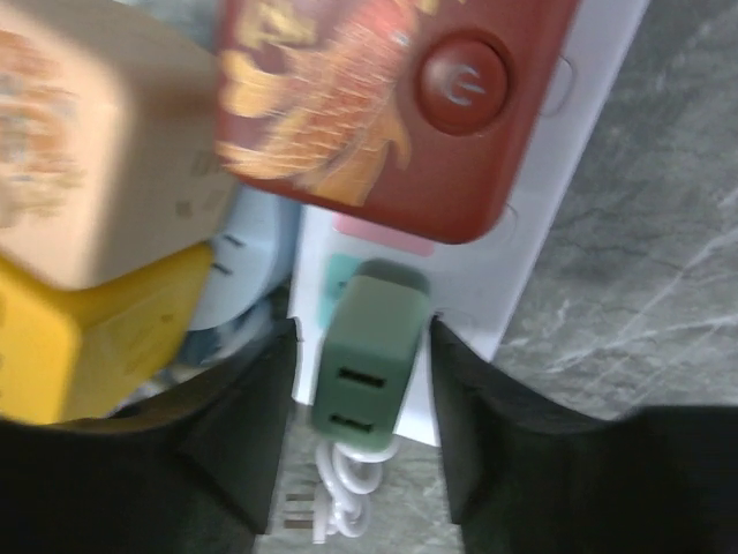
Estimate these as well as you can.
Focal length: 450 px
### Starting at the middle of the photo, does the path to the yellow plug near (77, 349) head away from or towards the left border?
Towards.

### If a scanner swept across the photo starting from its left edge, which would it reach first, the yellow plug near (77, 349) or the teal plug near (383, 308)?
The yellow plug.

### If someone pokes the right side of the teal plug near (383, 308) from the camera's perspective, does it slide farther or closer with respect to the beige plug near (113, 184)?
Closer.

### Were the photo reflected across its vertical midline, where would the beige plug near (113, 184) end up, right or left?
Right.

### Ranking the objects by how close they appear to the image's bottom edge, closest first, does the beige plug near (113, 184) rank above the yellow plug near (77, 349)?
No.

